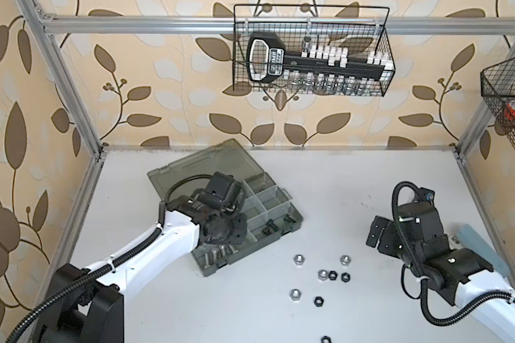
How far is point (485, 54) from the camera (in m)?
0.999
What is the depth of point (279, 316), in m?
0.904
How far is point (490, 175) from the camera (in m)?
1.163
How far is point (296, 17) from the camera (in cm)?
93.1
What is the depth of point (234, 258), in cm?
96.7
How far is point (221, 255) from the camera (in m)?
0.977
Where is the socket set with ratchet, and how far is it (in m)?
(313, 67), 0.854 m
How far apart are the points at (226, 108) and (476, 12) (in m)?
0.680
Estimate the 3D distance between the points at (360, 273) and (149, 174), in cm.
66.1
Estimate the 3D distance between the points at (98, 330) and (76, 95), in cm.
85.6
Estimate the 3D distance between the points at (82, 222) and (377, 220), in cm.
78.3
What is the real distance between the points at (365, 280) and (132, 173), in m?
0.737
